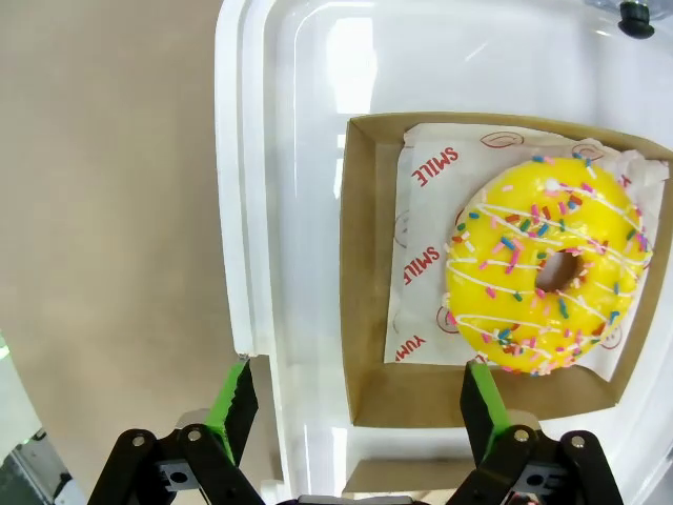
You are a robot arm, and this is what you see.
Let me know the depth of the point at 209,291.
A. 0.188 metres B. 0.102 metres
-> A
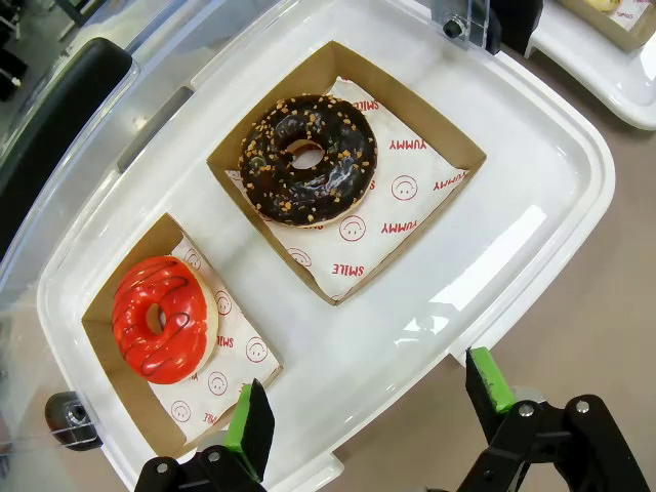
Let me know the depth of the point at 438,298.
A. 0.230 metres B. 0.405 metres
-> A
